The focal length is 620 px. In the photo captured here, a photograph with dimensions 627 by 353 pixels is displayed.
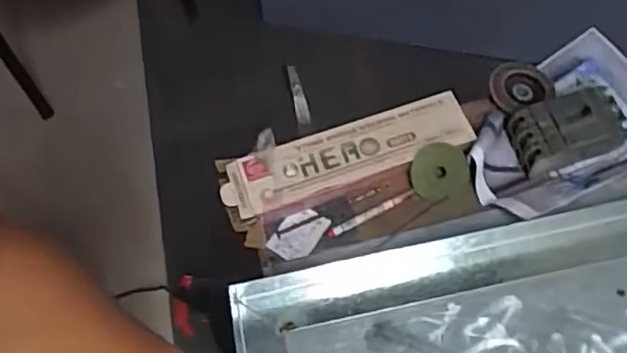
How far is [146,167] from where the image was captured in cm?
218.8

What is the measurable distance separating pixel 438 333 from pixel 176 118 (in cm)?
149.8

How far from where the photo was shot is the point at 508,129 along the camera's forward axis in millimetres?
849

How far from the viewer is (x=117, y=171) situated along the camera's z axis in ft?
7.257

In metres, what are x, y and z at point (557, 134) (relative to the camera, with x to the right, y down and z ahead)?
(0.313, -0.054, 0.792)

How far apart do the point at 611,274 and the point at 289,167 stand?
41.6 cm

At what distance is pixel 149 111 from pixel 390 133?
1.390 metres

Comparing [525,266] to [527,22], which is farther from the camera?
[527,22]

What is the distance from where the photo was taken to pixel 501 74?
2.851ft

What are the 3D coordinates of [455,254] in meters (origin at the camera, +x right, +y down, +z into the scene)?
(0.175, 0.097, 0.763)

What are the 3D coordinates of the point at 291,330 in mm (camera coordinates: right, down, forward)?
(-26, 184, 737)

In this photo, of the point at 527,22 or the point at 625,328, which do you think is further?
the point at 527,22

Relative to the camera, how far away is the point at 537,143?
31.18 inches

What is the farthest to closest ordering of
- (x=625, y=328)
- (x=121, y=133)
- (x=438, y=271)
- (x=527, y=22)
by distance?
(x=121, y=133) → (x=527, y=22) → (x=438, y=271) → (x=625, y=328)

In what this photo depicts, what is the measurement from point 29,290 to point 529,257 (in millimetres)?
605

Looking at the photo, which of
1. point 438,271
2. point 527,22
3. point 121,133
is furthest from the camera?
point 121,133

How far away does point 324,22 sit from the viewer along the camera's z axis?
1.721 metres

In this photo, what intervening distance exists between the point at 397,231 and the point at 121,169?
5.276 feet

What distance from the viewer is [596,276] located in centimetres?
73.8

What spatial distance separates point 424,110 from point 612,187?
0.832 feet

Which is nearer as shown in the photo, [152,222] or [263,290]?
[263,290]

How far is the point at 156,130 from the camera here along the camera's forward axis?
2.104 metres

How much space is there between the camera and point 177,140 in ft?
6.894
